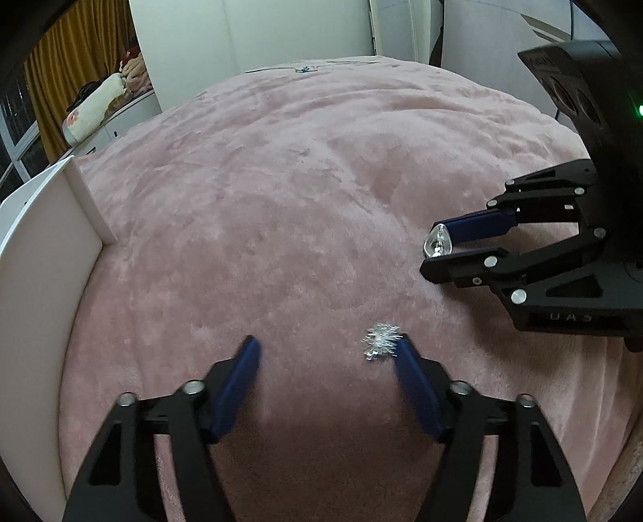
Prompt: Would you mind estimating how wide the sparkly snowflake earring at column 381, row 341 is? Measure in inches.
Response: 0.7 inches

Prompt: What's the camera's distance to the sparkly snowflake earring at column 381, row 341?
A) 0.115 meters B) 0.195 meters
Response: A

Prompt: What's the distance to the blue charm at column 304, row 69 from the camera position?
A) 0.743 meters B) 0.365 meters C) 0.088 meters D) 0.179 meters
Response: B

